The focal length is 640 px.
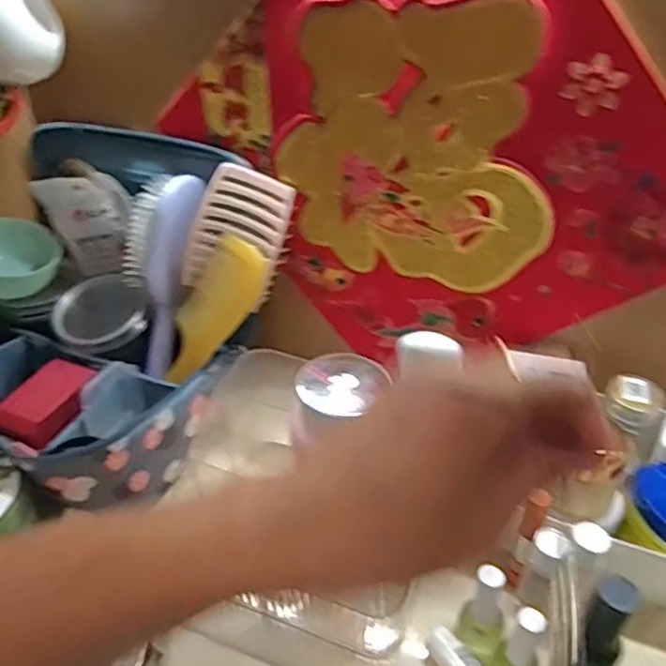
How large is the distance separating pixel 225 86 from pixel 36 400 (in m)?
0.29

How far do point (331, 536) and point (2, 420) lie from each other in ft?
1.31

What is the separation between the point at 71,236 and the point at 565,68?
0.44 m

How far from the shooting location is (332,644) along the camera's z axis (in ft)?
1.46

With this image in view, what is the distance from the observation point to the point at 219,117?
0.52 m

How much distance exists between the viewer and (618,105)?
39.8 cm

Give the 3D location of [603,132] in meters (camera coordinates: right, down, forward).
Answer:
(0.173, -0.128, 0.412)

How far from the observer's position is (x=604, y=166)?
424mm

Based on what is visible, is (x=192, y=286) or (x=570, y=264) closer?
(x=570, y=264)

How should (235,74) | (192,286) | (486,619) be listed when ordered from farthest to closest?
(192,286) > (235,74) > (486,619)

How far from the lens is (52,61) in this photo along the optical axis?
50.4 cm

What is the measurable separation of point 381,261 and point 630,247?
19.4 cm

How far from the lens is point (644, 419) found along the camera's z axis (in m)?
0.48

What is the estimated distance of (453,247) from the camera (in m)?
0.50

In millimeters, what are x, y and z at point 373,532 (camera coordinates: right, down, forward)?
(12, 57, 184)

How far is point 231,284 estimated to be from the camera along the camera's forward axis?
52.8 cm

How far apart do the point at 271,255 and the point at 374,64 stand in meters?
0.16

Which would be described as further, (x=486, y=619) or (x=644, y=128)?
(x=486, y=619)

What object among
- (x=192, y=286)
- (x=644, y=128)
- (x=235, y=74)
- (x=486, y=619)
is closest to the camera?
(x=644, y=128)

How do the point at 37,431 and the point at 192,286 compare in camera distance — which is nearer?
the point at 37,431

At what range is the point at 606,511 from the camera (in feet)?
1.50

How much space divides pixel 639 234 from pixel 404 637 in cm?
32.1

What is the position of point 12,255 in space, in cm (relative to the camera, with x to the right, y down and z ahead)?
(-29.7, -7.2, 59.8)
